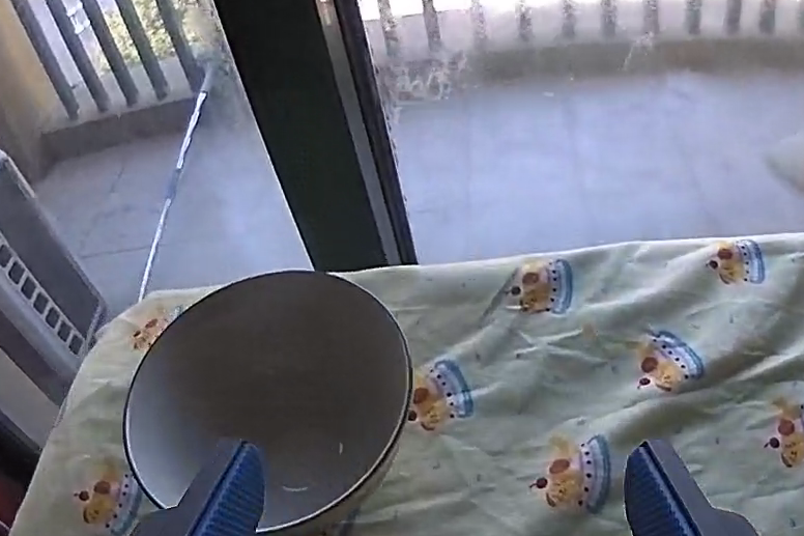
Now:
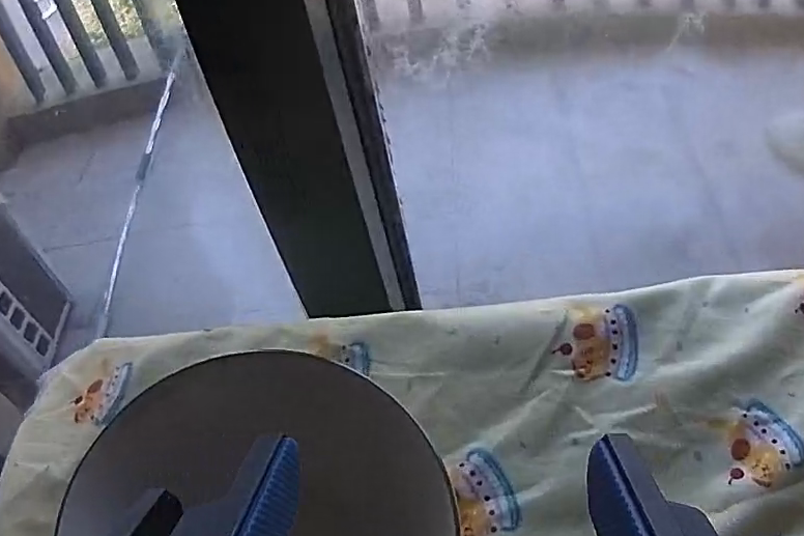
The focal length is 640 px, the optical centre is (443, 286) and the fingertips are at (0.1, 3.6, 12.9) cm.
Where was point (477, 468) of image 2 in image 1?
[442, 373]
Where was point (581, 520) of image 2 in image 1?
[521, 413]
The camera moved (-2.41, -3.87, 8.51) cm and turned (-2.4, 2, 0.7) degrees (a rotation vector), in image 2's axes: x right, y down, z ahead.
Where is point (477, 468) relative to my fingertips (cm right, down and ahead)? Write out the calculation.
In image 1: (442, 373)
Lens distortion: small
With the camera's turn undone = (442, 373) rotated by (2.4, -2, -0.7) degrees = (421, 346)
Shift in y = 346 − 468 = -122 px
Pixels from centre = 346 − 286 = 60 px
Depth = (focal length × move down − pixels from centre × move ahead) ÷ shift = (640 × (-3.87) − 60 × 8.51) ÷ (-122) = (-2476.8 − 510.6) ÷ (-122) = -2987.4 ÷ (-122) = 24.5 cm
Right of the camera ≈ 1.3 cm
Down from the camera ≈ 7.2 cm
Offset = (right, down, depth) − fingertips = (1.3, 7.2, 24.5) − (0.1, 3.6, 12.9) = (1.2, 3.6, 11.6) cm
If I closed now, would that point be between the fingertips? no
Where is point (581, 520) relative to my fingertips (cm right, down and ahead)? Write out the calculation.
In image 1: (521, 413)
Lens distortion: too large to triangulate
Depth by eye ≈ 21.9 cm
Right of the camera ≈ 5.1 cm
Down from the camera ≈ 8.6 cm
Offset = (right, down, depth) − fingertips = (5.1, 8.6, 21.9) − (0.1, 3.6, 12.9) = (5.0, 5.0, 9.0) cm
If I closed now, would that point be between the fingertips? no
